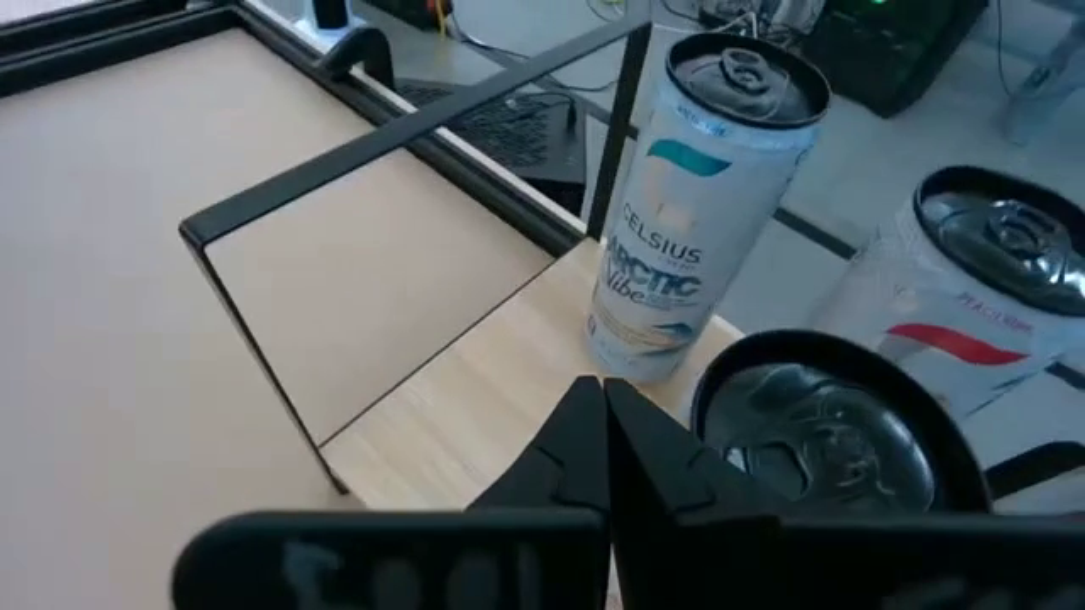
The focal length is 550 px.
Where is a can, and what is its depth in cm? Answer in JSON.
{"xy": [729, 134], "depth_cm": 16.2}
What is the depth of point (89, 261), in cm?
34.4
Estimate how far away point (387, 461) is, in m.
0.24
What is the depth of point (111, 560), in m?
0.25
